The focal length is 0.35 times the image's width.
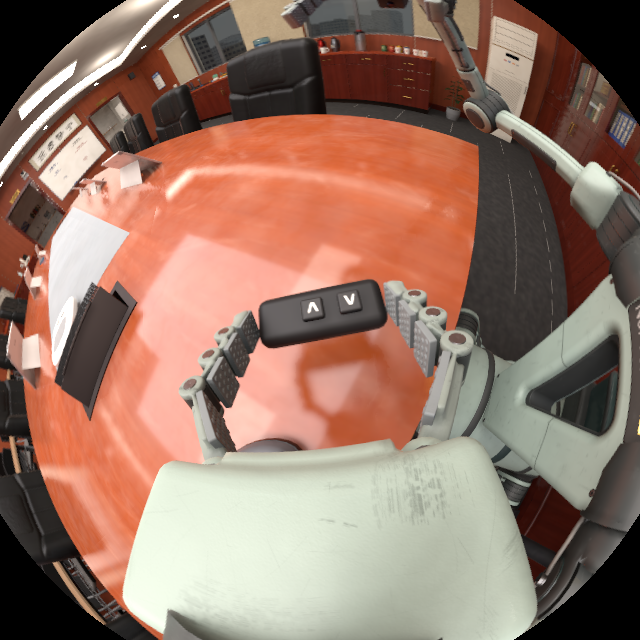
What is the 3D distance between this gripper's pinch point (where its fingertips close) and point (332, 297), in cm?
1.9

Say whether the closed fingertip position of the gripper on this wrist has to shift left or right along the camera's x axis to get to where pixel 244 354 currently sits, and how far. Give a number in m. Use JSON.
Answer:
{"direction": "left", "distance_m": 0.047}

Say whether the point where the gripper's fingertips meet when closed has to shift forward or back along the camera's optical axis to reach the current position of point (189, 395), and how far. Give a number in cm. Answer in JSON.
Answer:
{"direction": "back", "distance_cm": 6.3}

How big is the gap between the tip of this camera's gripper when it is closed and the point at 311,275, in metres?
0.120

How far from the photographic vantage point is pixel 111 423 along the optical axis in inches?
9.13

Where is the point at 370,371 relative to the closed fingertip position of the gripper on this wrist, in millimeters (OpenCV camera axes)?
(50, 52, 61)

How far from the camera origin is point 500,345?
861mm

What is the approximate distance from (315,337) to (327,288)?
0.037 metres

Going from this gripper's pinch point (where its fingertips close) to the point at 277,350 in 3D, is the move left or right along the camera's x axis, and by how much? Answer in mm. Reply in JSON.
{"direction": "left", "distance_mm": 44}

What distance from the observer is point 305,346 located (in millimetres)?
230

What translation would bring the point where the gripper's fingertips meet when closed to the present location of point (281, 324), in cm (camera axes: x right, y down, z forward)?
(-2.6, 0.5, 0.8)

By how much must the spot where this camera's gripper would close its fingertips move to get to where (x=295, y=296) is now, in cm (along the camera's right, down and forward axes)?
(-1.7, -1.5, 1.4)

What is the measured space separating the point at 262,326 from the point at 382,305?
87 millimetres

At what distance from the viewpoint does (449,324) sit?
0.698 ft

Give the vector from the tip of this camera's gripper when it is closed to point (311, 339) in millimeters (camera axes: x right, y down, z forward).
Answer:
(-5, 16, 8)

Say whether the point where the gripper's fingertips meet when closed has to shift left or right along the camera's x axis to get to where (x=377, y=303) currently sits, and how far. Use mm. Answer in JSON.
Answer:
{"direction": "right", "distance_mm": 40}

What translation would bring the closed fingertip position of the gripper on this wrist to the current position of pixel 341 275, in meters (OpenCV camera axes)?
(0.025, -0.048, 0.103)

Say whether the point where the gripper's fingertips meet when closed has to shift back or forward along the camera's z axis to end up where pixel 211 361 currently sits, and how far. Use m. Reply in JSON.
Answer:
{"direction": "back", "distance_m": 0.042}

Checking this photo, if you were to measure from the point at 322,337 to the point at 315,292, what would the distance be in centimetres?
3.3

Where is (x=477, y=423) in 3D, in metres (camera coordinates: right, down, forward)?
(0.323, 0.212, 0.349)
